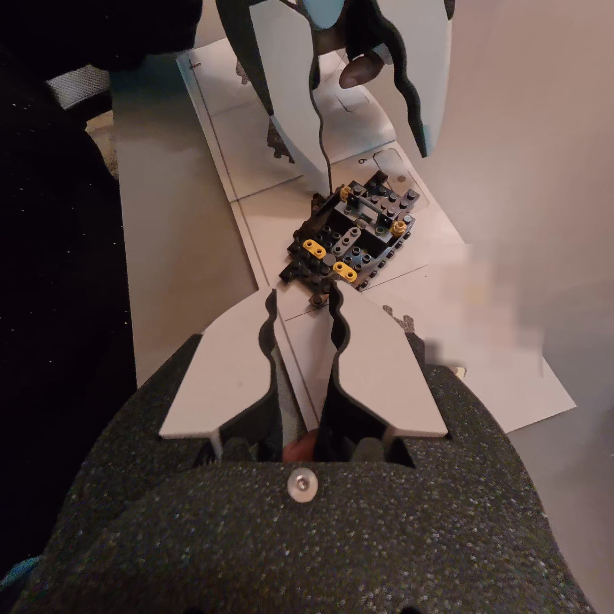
**Question:** Please report the distance between the lens and the spot at <500, 110>. Report lengths in cm. Roughly is fine. Tell me briefly.
**Answer:** The camera is 19 centimetres from the spot at <500, 110>.

**Question:** what's the real distance the spot at <437, 577> to the spot at <235, 595>
Report lengths in cm. Roughly is fine. Tell me briefly.
**Answer:** About 3 centimetres apart.

**Question:** How far is the spot at <415, 439> from me, looking through this camera? Report lengths in cm. Roughly is fine. Tell me briefly.
**Answer:** I'd say 6 centimetres.

**Question:** Tell me how far into the scene the spot at <443, 440> sits, measured from the camera. Report lengths in cm. Roughly is fine. Tell me briefly.
**Answer:** Depth: 6 centimetres.

**Question:** Is the spot at <244, 378> more remote from the camera than the spot at <404, 299>? (yes/no)
**Answer:** no

**Question:** For this image, determine the depth of the spot at <437, 577>. Report lengths in cm. Roughly is fine. Tell me briefly.
**Answer:** Maybe 4 centimetres.

**Question:** What's the distance to the spot at <235, 595> from the camera position? Report lengths in cm. Roughly is fine. Tell me briefly.
**Answer:** The spot at <235, 595> sits about 4 centimetres away.

